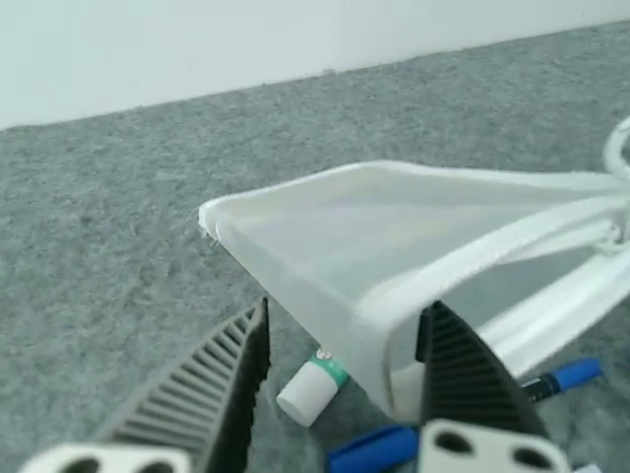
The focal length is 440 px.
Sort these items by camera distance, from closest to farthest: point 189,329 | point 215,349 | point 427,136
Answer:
point 215,349
point 189,329
point 427,136

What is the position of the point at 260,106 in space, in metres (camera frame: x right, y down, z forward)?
(-0.053, -0.130, 0.439)

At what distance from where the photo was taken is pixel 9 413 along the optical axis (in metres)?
0.227

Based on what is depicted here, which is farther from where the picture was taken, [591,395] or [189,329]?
[189,329]

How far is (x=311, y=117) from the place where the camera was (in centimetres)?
42.5

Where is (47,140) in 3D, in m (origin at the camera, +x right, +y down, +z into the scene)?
(-0.240, -0.089, 0.403)

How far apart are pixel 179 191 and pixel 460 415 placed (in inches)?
12.18

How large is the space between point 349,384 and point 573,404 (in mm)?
106

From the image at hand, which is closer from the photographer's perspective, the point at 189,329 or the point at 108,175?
the point at 189,329

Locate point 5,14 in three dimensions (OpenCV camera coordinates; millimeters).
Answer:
(-243, -177, 347)

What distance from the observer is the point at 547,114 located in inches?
16.34

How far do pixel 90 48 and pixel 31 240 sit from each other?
0.590 feet

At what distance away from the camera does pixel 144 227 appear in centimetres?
32.5

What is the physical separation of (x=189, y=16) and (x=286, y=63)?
10.5 centimetres

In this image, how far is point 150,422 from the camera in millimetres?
79

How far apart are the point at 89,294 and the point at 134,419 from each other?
0.757ft

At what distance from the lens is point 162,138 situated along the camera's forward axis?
0.404 m

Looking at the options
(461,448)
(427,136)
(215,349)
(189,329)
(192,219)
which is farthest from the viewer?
(427,136)

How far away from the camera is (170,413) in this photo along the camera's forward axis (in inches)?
3.24

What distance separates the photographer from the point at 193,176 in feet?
1.199

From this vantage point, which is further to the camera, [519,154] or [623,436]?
[519,154]

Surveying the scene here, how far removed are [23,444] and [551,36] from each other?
2.067ft

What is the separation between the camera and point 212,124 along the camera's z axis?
418mm
